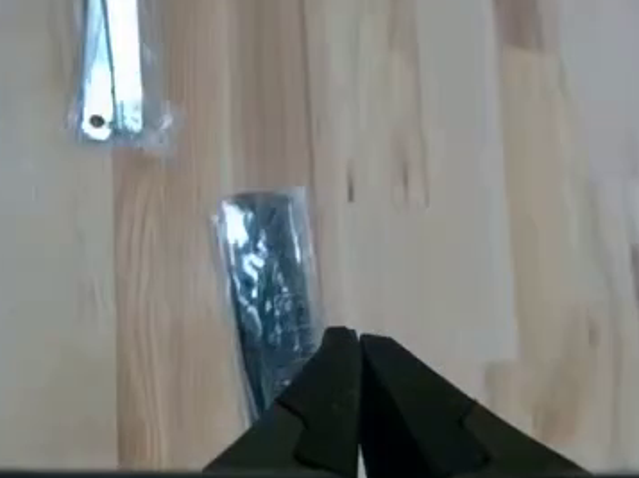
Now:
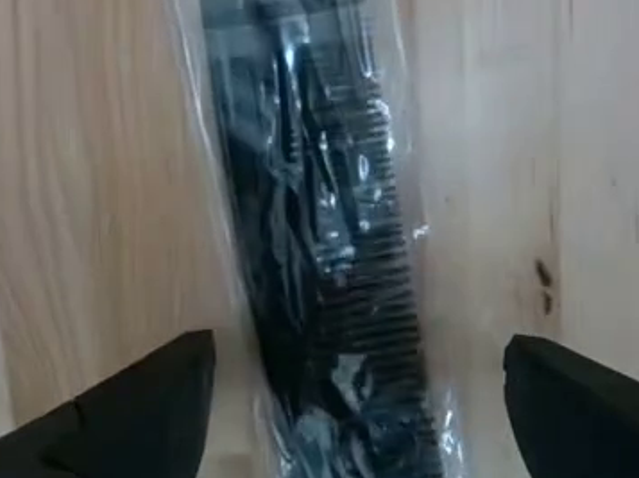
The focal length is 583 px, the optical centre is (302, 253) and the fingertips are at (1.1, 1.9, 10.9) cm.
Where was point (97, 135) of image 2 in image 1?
[177, 304]
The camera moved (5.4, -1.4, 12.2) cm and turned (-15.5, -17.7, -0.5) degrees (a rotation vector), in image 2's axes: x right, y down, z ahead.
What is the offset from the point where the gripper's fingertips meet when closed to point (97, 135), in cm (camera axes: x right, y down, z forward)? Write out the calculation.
In image 1: (177, 304)
Lens distortion: small
Without the rotation = (177, 304) rotated by (15.5, 17.7, 0.5) degrees = (360, 144)
Parallax in x = 360 − 97 = 263 px
Pixels from centre = 360 − 302 = 58 px
Depth = (focal length × move right − pixels from centre × move ahead) ÷ parallax = (583 × 5.4 − 58 × 12.2) ÷ 263 = (3148.2 − 707.6) ÷ 263 = 2440.6 ÷ 263 = 9.3 cm
Right of the camera = (x − centre x) × depth ÷ focal length = (97 − 302) × 9.3 ÷ 583 = -3.3 cm
Down from the camera = (y − centre y) × depth ÷ focal length = (135 − 253) × 9.3 ÷ 583 = -1.9 cm
Offset = (right, down, depth) − fingertips = (-3.3, -1.9, 9.3) − (1.1, 1.9, 10.9) = (-4.4, -3.8, -1.6) cm
Would the fingertips close on that exact spot? no
